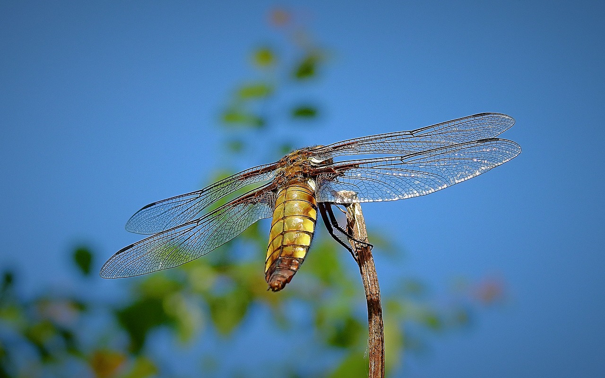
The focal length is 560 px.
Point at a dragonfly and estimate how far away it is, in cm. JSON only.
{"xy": [312, 194], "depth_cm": 8.5}
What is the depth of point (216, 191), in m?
0.10
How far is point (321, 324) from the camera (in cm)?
11.3
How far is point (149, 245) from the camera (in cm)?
9.2
